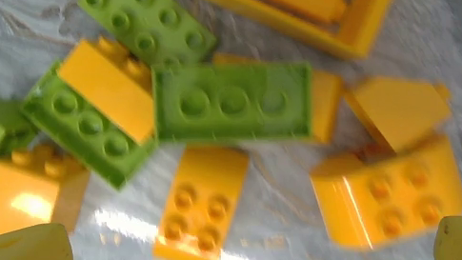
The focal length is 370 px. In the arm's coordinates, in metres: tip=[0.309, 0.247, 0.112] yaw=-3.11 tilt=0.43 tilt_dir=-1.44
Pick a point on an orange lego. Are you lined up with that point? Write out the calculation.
Orange lego: pixel (208, 182)
Going straight down, the gripper lands at: (260, 163)
Offset right in the picture ≈ -0.023 m
Offset up in the picture ≈ -0.005 m
Picture right, in the arm's axes = (cos(yaw), sin(yaw)) = (cos(-3.11), sin(-3.11)) = (-1.000, -0.032)
Picture up, in the arm's axes = (-sin(yaw), cos(yaw)) = (0.032, -1.000)
Move = offset right × picture right + offset up × picture up = -0.023 × (-1.000, -0.032) + (-0.005) × (0.032, -1.000) = (0.023, 0.006) m
Goal = tip + move = (0.309, 0.247) + (0.023, 0.006) = (0.332, 0.253) m
Length of the move = √(0.023² + 0.006²) = 0.024 m
Lined up (within 0.02 m)? 0.024 ≥ 0.02, so no
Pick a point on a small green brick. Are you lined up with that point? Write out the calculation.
Small green brick: pixel (53, 106)
Going straight down, the gripper lands at: (260, 163)
Offset right in the picture ≈ -0.098 m
Offset up in the picture ≈ 0.031 m
Picture right, in the arm's axes = (cos(yaw), sin(yaw)) = (cos(-3.11), sin(-3.11)) = (-1.000, -0.032)
Picture up, in the arm's axes = (-sin(yaw), cos(yaw)) = (0.032, -1.000)
Move = offset right × picture right + offset up × picture up = -0.098 × (-1.000, -0.032) + 0.031 × (0.032, -1.000) = (0.099, -0.028) m
Goal = tip + move = (0.309, 0.247) + (0.099, -0.028) = (0.408, 0.219) m
Length of the move = √(0.099² + (-0.028)²) = 0.103 m
Lined up (within 0.02 m)? 0.103 ≥ 0.02, so no
